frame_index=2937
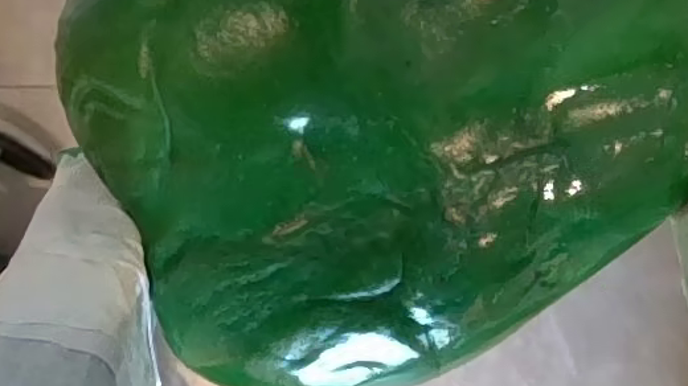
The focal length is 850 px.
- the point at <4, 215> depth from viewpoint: 1145 mm
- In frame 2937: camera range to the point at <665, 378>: 1202 mm
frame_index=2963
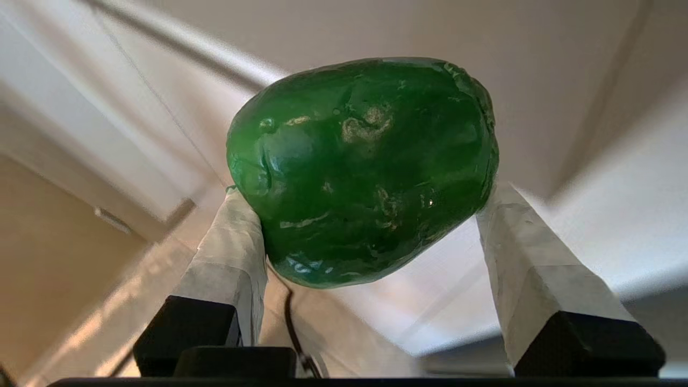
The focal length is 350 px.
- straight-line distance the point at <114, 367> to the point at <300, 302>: 664 mm
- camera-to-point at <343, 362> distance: 1179 mm
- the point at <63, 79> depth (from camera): 586 mm
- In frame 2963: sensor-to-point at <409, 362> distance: 1156 mm
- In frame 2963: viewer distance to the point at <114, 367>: 1172 mm
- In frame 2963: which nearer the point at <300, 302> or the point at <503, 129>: the point at <503, 129>
